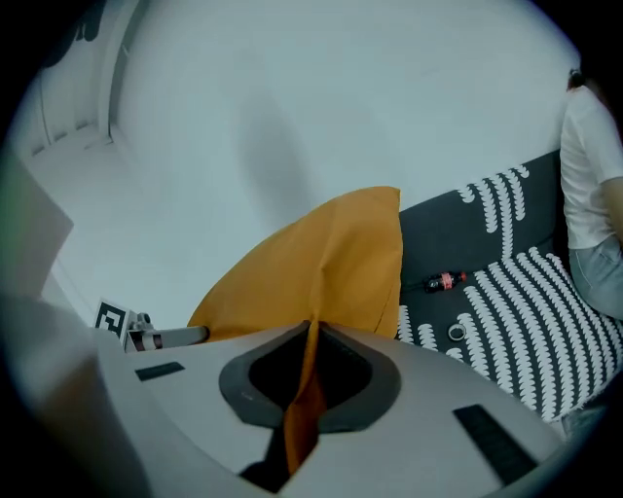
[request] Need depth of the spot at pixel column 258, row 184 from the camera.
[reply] 58.2 cm
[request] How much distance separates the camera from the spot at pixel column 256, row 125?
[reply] 42.7 cm
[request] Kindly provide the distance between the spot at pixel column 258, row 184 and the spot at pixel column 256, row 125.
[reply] 23.5 cm
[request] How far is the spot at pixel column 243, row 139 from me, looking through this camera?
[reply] 47.1 cm
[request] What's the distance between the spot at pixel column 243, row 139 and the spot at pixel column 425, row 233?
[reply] 76.8 cm
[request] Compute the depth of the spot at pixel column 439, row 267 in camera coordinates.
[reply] 44.9 cm
